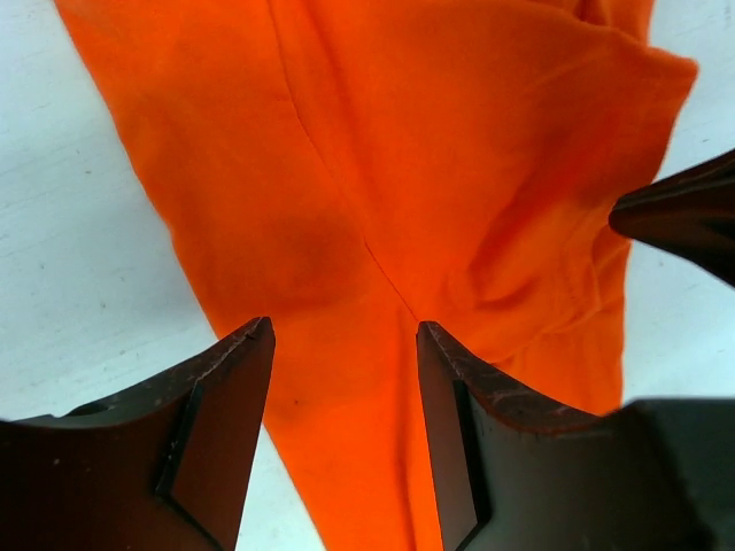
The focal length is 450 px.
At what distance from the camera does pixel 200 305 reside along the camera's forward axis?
0.649 ft

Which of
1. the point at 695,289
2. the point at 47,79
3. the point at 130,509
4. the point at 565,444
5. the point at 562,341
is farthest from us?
the point at 695,289

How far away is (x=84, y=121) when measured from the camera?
0.550 ft

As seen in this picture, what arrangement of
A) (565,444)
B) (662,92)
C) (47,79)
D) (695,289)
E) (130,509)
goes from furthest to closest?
(695,289)
(662,92)
(47,79)
(130,509)
(565,444)

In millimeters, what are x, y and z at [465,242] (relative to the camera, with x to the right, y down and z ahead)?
(48, -17, 203)

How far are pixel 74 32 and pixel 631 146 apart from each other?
0.735 feet

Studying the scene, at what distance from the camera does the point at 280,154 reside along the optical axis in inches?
7.09

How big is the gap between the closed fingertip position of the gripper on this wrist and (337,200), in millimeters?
62

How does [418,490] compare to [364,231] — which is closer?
[364,231]

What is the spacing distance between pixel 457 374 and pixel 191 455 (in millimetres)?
55

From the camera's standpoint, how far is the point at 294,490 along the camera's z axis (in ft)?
0.798

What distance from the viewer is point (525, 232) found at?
0.659 feet

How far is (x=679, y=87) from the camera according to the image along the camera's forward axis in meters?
0.189

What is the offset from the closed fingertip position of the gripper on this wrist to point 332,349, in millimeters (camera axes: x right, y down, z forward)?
(-7, 16, 64)

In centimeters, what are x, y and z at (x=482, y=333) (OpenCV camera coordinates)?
(5.8, 2.5, 21.1)

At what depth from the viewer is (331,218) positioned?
0.187 meters

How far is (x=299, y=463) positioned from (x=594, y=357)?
0.172 metres

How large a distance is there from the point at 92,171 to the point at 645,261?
27.8 centimetres

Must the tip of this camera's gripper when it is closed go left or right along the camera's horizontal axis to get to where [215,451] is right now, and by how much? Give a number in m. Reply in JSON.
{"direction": "left", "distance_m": 0.026}

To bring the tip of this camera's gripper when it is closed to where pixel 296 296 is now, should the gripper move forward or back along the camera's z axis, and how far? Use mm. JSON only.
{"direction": "forward", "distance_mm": 48}

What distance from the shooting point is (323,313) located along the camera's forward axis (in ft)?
0.669

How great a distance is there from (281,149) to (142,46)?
6.0 cm

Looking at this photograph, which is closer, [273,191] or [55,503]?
[55,503]

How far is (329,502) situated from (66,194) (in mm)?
198

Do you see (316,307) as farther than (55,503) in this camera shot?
Yes

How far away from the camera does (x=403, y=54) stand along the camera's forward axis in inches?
6.92

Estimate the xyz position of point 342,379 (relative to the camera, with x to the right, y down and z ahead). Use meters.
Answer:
(-0.008, 0.049, 0.221)
